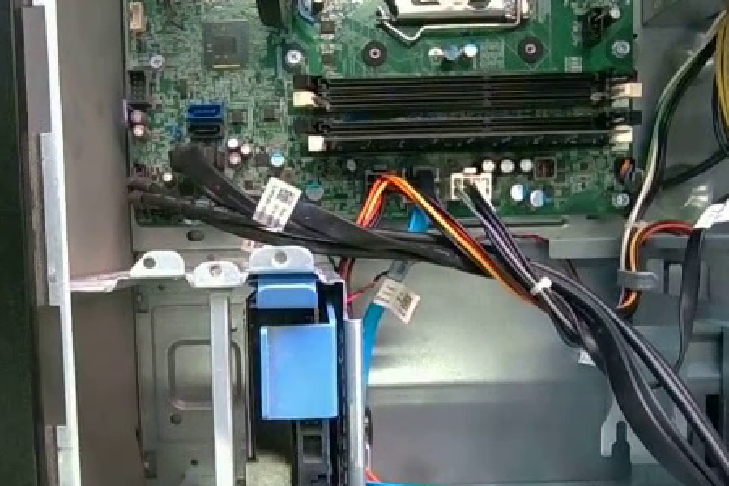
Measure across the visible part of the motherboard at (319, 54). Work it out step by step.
True size ≈ 24.4 cm
Opposite edges: (127, 54), (634, 54)
Size in pixels = 634 - 127 = 507 px
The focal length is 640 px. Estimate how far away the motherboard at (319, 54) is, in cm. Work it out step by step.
Depth = focal length · true size / size in pixels = 640 · 24.4 / 507 = 30.8 cm
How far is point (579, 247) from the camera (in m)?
0.32
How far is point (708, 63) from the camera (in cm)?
30.7
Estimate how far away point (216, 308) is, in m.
0.18
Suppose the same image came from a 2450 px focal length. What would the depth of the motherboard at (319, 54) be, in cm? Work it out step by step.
Depth = focal length · true size / size in pixels = 2450 · 24.4 / 507 = 117.9 cm
